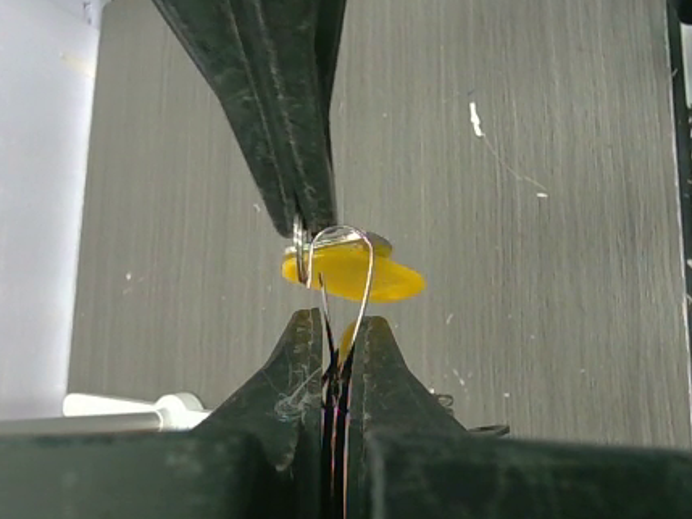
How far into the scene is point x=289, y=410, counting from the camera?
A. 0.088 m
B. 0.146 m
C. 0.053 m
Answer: A
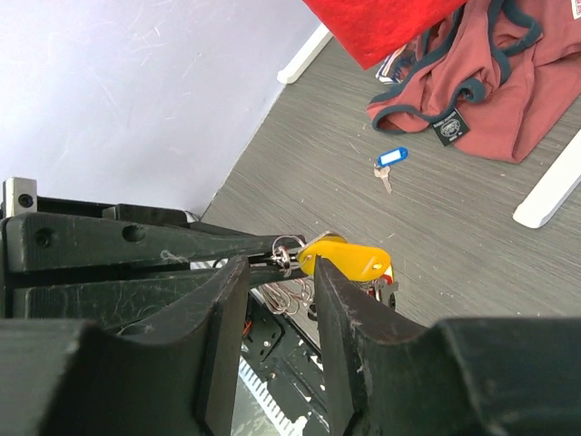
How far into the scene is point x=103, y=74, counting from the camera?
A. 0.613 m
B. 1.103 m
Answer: A
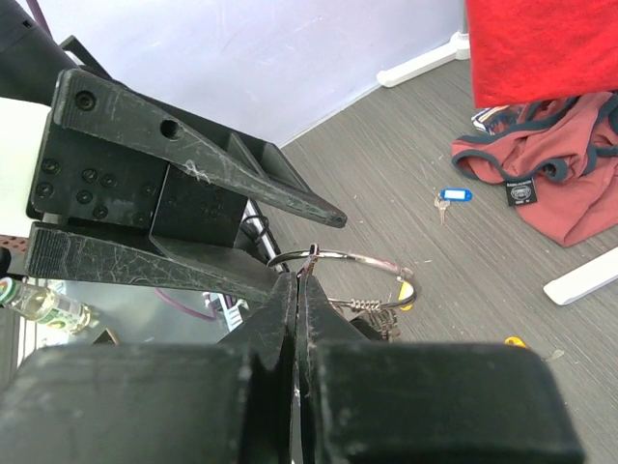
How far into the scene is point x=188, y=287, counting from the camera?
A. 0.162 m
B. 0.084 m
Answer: A
